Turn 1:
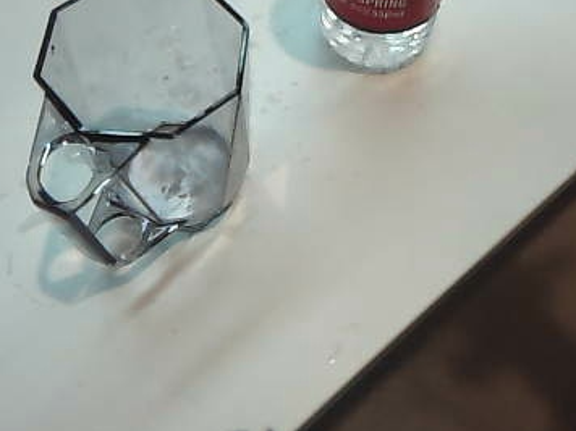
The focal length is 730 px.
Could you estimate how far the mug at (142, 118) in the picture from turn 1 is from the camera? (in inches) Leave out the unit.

15.0

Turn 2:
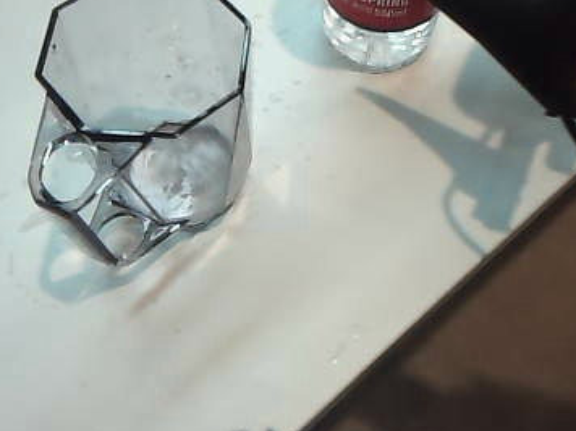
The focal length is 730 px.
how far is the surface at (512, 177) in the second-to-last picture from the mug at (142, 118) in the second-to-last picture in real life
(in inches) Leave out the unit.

7.6

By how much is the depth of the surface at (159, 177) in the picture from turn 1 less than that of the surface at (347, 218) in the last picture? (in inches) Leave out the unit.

2.6

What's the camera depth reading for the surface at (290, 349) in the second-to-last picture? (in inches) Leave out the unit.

13.3

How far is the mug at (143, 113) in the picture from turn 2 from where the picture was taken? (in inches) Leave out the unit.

15.0

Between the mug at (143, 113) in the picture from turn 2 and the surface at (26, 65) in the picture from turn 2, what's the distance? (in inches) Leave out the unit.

3.0

